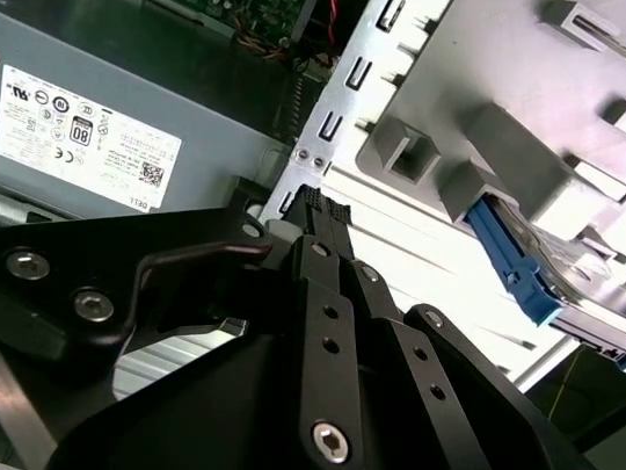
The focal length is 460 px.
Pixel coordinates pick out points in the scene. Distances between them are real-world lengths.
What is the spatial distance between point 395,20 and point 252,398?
138mm

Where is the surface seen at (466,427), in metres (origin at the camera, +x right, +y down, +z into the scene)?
(0.026, 0.033, 0.078)

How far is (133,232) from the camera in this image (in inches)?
3.54

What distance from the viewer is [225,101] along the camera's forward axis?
20.9 cm

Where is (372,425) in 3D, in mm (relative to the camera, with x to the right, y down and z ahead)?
(10, 33, 80)

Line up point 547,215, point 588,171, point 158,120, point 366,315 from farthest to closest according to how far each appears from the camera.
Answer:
point 588,171
point 547,215
point 158,120
point 366,315

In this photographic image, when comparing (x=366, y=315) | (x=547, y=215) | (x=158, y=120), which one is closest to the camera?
(x=366, y=315)

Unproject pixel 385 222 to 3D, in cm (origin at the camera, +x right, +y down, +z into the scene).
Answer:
(6.2, -1.1, 39.9)

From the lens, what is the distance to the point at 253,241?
0.357ft

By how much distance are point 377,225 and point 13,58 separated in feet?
0.951

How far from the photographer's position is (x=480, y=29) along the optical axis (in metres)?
0.317

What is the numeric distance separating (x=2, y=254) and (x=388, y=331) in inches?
2.91

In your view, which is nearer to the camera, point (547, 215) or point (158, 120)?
point (158, 120)

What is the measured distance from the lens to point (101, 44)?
0.641ft

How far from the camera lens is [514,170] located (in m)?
0.272

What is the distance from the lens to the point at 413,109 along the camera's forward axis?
0.344 meters

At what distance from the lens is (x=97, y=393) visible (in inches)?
2.68

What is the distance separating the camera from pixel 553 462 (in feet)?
0.270

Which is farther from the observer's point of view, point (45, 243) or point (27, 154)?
point (27, 154)

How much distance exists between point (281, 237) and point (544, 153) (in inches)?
7.35

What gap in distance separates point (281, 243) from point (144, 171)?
10.9 cm

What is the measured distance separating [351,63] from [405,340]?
11.0 cm

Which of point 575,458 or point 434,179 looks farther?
point 434,179
